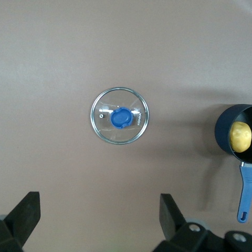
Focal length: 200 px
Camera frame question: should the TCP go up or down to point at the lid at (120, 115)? Up.
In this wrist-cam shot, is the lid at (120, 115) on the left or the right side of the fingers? Right.
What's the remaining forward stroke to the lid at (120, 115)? About 411 mm.
